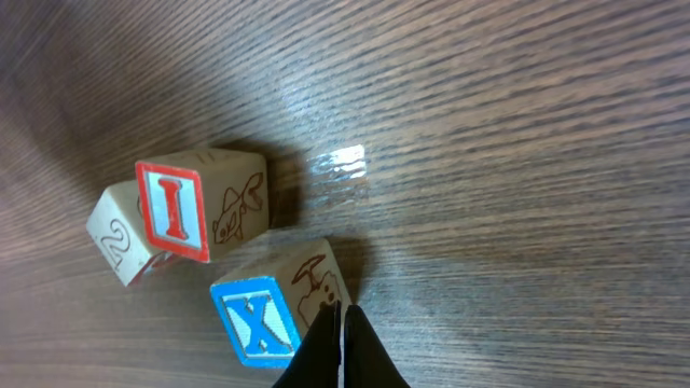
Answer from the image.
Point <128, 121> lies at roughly 0.157 meters from the camera.
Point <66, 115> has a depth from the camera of 0.179 meters.
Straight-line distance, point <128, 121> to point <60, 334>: 0.200 meters.
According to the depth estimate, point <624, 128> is 0.079 meters from the camera.
